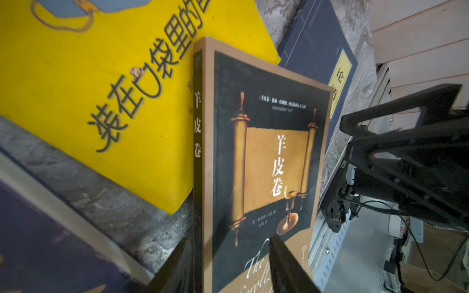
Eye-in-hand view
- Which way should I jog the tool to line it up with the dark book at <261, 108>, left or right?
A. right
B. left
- A. right
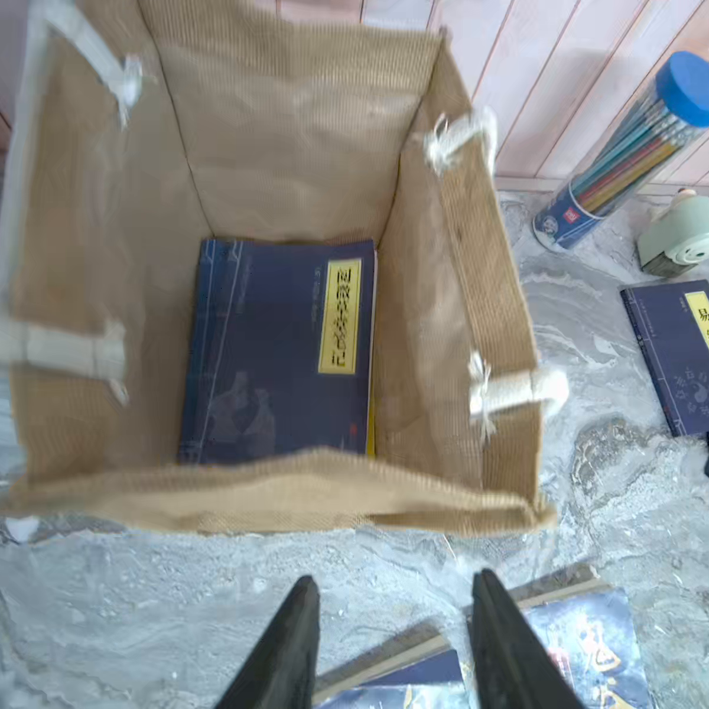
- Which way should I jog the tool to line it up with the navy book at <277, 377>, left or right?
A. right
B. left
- B. left
